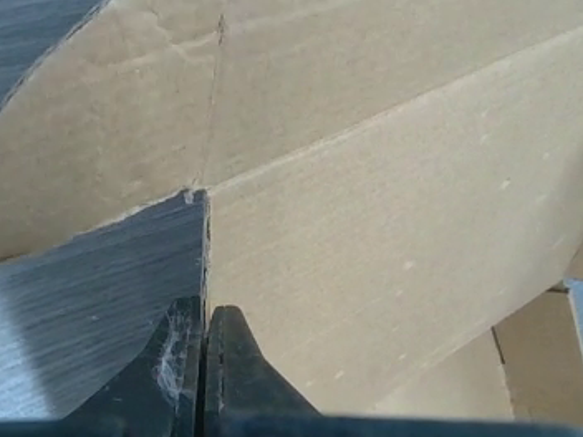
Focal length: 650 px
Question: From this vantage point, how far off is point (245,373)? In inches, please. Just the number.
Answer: 3.9

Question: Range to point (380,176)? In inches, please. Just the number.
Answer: 7.4

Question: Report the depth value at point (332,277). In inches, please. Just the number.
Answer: 7.9

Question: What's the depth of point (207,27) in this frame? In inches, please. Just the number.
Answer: 4.4

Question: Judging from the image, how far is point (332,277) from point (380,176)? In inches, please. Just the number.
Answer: 1.4

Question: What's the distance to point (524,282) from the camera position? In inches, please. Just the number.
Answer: 13.0

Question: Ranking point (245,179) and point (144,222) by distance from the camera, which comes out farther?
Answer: point (144,222)

